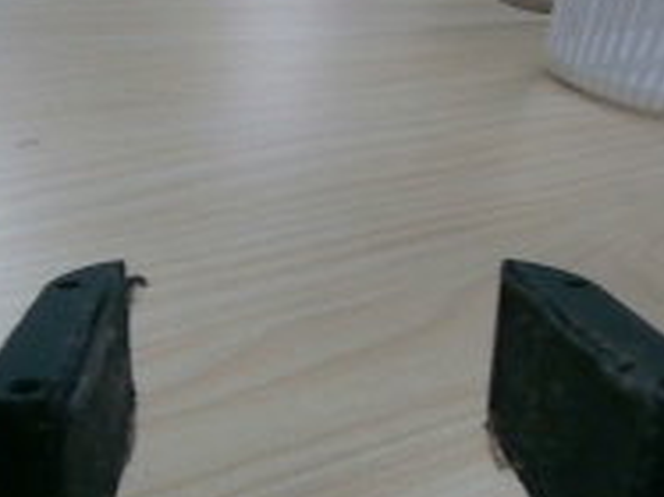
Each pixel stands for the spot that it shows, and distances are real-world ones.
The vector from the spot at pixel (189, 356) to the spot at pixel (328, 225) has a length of 81 mm.
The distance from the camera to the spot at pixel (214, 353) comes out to 194 mm.
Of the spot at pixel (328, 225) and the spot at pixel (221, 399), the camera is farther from the spot at pixel (328, 225).
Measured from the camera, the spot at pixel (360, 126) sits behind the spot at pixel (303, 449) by 157 mm.
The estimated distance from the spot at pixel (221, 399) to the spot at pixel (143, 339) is 29 mm.
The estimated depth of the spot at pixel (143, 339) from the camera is 194 mm.
